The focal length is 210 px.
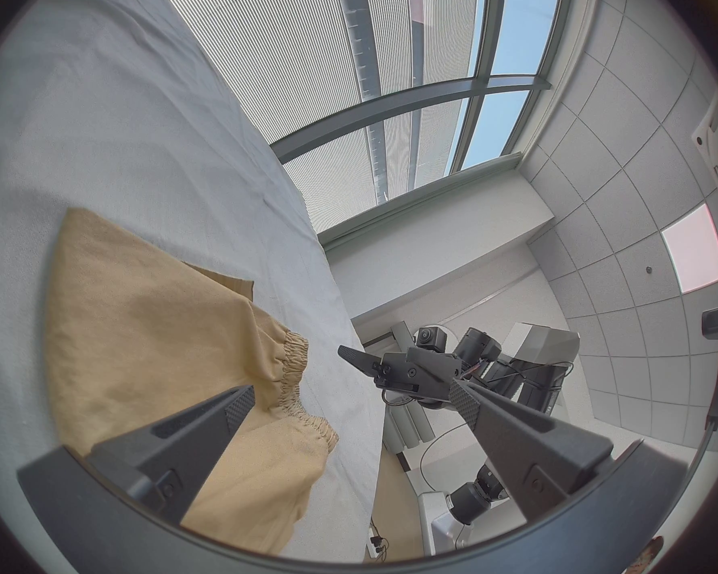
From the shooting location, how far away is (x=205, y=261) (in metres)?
0.206

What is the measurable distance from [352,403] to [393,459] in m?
2.427

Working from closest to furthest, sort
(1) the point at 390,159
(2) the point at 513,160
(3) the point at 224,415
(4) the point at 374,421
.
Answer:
1. (3) the point at 224,415
2. (4) the point at 374,421
3. (1) the point at 390,159
4. (2) the point at 513,160

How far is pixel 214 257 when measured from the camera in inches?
8.87

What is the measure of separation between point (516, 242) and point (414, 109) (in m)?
2.072

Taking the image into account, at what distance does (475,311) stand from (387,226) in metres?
1.623

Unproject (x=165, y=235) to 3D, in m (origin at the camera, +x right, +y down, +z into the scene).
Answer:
(-0.190, -0.050, 0.154)

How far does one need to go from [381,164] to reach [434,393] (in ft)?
5.824

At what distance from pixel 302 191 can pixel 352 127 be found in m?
0.597

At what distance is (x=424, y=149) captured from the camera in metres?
1.610

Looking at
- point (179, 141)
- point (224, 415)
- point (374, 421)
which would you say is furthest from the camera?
point (374, 421)

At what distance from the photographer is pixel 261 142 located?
784 millimetres

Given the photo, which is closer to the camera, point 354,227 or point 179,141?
point 179,141

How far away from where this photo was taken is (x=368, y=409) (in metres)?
0.604

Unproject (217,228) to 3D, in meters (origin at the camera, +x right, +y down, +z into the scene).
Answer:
(-0.200, -0.083, 0.253)

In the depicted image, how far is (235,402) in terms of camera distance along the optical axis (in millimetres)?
71

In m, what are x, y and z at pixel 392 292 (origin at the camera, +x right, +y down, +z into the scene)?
(0.325, 0.053, 2.015)

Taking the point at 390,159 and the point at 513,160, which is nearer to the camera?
the point at 390,159

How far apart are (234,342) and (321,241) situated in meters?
1.891

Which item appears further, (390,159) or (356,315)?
(356,315)

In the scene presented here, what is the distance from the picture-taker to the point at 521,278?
2.530m

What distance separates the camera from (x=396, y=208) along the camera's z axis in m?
1.981

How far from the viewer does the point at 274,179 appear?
74.7cm
